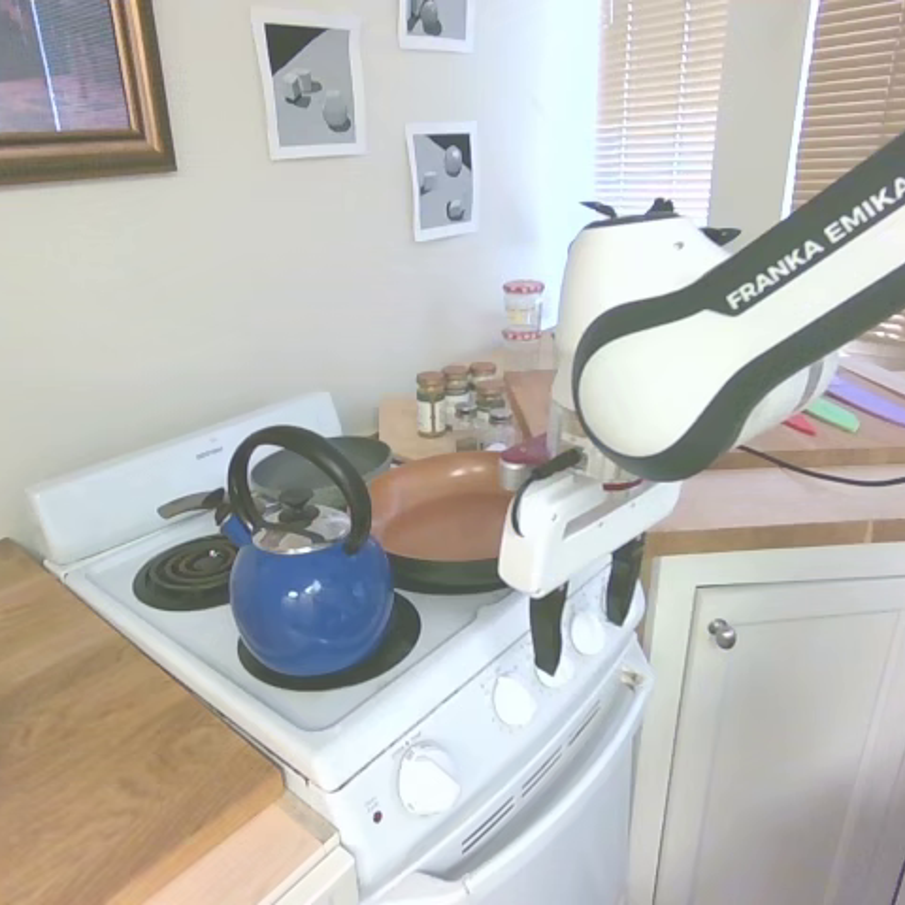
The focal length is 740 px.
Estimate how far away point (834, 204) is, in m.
0.32
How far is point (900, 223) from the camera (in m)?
0.30
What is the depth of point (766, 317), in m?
0.34
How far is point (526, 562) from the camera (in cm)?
52.0
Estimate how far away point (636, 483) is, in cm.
54.7
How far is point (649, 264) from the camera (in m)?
0.47
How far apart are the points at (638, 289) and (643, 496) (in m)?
0.19
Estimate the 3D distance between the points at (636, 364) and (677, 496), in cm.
28.7
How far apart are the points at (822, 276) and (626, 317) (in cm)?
9.3
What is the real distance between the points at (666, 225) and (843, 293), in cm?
16.4
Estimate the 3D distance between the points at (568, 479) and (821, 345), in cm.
21.9
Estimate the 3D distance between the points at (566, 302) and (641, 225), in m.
0.07
